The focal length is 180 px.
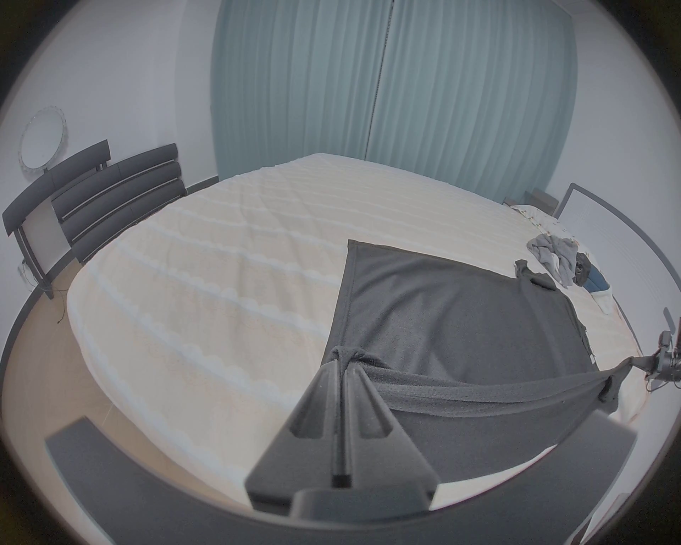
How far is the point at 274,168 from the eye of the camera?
68.9cm

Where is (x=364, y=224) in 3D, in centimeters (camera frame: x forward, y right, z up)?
(38.1, 5.2, 10.3)

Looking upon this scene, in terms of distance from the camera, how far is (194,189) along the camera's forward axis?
1.740 meters

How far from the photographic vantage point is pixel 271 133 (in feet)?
4.890

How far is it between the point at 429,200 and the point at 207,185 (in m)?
2.542

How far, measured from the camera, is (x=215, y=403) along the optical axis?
117 mm

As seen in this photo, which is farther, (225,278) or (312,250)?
(312,250)

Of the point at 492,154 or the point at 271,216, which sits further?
the point at 492,154

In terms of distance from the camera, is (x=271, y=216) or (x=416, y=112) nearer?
(x=271, y=216)

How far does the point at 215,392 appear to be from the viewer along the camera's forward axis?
4.89 inches

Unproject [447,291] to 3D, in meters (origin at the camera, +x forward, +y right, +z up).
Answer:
(0.246, 0.158, -0.028)

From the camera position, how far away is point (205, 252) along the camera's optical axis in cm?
25.1

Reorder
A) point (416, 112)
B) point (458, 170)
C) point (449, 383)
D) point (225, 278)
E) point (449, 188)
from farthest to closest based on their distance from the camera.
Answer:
point (458, 170), point (416, 112), point (449, 188), point (225, 278), point (449, 383)

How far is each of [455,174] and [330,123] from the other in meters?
1.142

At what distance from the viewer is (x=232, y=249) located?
0.264 meters

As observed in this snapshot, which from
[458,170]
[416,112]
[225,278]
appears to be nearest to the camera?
[225,278]

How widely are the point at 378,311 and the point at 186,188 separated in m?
2.519

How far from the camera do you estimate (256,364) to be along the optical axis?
0.152 m

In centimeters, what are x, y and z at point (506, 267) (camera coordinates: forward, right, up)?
(34.1, 39.1, 1.3)

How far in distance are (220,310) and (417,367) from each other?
0.219m

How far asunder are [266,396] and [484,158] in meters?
1.922

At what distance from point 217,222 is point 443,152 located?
1645 millimetres

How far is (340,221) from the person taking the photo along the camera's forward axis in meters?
0.375
